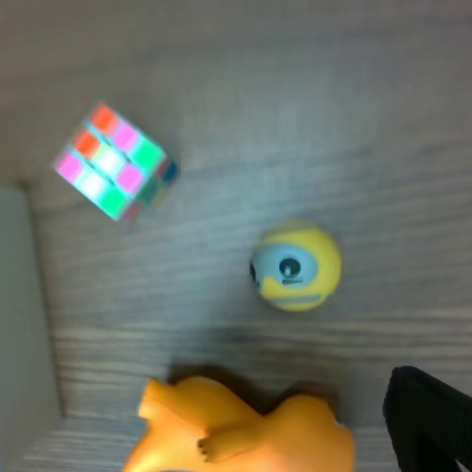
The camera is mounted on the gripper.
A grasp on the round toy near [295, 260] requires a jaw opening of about 5.4 centimetres.
